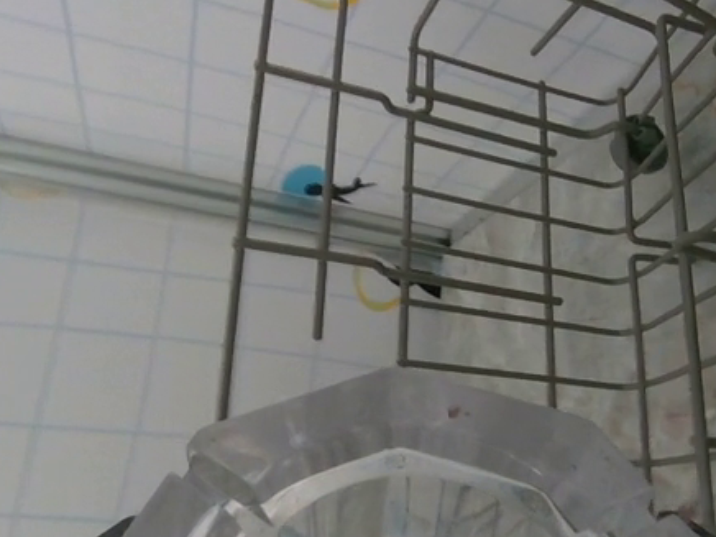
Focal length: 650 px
- How much distance separates the camera from the spot at pixel <153, 215>?
- approximately 0.677 m
- How much farther into the scene does the spot at pixel <38, 516> lie than the spot at pixel <286, 9>?
- approximately 0.128 m
- So how far is the spot at pixel <529, 74> from the spot at pixel <33, 140>?
- approximately 0.460 m
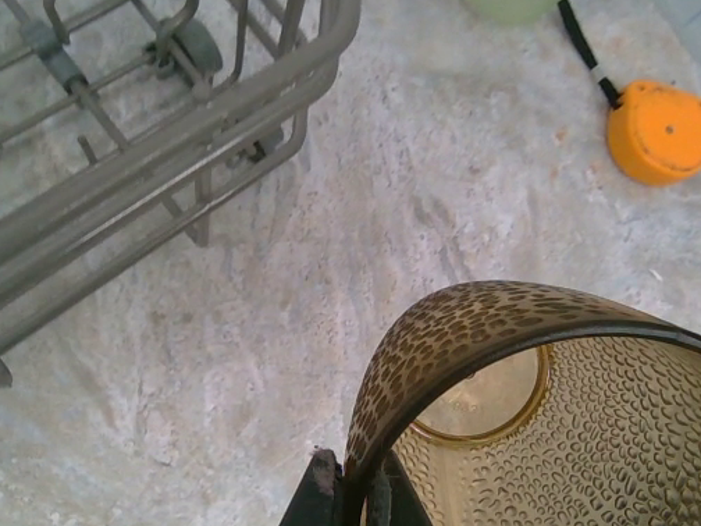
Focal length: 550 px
- How much distance separates the camera from the spot at pixel <551, 59>?
- approximately 0.338 m
- So how far is the spot at pixel <178, 174> from the spot at pixel <27, 457>?
- approximately 0.169 m
